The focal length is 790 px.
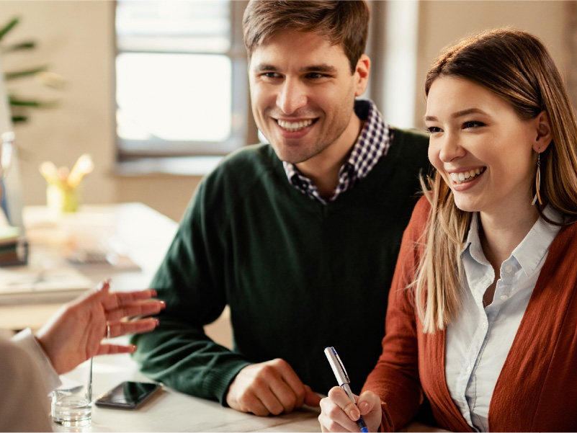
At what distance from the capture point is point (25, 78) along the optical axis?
438 centimetres

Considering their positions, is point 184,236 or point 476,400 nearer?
point 476,400

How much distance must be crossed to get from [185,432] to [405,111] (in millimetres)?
3885

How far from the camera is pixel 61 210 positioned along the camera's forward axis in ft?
11.1

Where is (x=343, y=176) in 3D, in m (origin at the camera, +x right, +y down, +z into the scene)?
(0.12, -0.08, 1.65)

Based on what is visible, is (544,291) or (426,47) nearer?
(544,291)

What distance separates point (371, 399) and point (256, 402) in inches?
8.6

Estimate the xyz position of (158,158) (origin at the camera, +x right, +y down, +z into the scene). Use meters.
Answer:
(-0.82, -0.36, 4.97)

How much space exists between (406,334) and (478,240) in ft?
0.71

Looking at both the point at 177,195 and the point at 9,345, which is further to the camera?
the point at 177,195

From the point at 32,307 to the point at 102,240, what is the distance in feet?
2.84

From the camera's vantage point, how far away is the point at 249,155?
179cm

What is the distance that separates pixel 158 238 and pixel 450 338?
1.80 m

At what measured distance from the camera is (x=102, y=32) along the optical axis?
4.47 meters

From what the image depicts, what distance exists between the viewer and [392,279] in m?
1.54

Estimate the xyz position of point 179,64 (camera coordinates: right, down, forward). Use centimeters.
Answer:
(-67, -93, 486)

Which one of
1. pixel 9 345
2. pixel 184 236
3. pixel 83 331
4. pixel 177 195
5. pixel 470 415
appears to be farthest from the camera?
pixel 177 195

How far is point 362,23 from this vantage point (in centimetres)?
170

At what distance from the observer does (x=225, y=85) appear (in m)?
4.97

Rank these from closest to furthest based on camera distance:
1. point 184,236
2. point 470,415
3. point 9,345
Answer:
point 9,345 → point 470,415 → point 184,236

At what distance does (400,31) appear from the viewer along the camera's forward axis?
495 centimetres

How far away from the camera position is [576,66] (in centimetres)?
481

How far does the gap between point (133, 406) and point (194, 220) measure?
48cm
